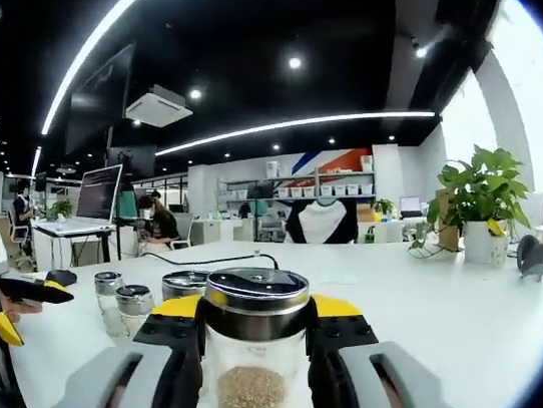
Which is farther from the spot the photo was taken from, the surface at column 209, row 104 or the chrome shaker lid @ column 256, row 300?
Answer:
the surface at column 209, row 104
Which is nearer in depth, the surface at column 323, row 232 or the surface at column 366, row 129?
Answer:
the surface at column 323, row 232
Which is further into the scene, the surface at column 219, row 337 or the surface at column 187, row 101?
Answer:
the surface at column 187, row 101
